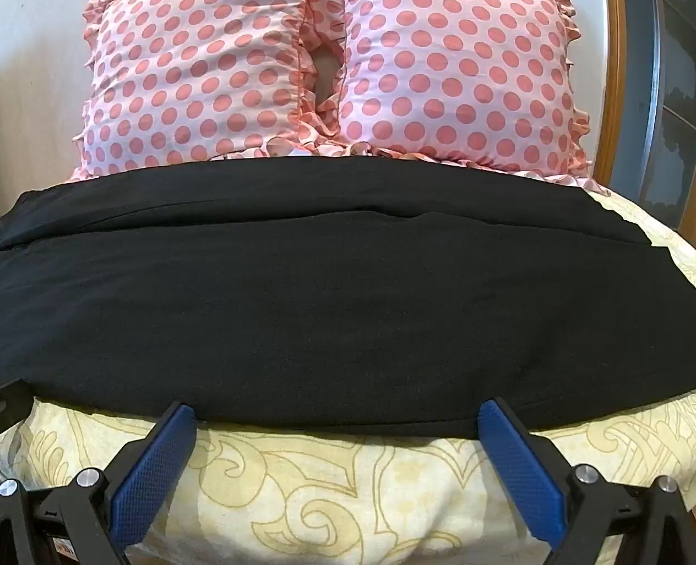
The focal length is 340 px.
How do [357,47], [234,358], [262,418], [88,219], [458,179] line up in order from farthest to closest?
[357,47], [458,179], [88,219], [234,358], [262,418]

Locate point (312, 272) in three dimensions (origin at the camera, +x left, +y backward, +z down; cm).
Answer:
(1.9, -18.3, -0.5)

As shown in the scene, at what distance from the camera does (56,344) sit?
5.09 inches

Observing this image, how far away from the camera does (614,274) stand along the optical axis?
0.661 ft

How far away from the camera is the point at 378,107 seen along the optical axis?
445 mm

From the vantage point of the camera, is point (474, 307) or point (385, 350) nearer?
point (385, 350)

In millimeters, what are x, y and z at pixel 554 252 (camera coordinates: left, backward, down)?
(-154, -219, -25)

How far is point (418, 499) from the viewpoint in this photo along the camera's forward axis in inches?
3.37

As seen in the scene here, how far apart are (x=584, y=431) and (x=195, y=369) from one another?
0.529 feet

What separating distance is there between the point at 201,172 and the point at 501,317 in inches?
13.75

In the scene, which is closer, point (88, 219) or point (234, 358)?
point (234, 358)

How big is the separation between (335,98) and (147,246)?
410 mm

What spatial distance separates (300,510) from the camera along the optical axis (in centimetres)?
8.3

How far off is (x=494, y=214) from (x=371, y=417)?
0.758 feet

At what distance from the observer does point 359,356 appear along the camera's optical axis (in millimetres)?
133

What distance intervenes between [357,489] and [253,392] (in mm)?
51

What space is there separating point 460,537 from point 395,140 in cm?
47.2

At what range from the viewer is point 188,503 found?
0.081 metres

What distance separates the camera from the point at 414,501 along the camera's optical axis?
0.085 metres

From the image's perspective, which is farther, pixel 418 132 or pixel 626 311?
pixel 418 132

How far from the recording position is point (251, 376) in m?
0.123

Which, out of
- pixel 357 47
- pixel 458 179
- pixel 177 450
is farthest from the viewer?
pixel 357 47

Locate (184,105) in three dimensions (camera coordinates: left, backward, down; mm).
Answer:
(249, -431, -279)
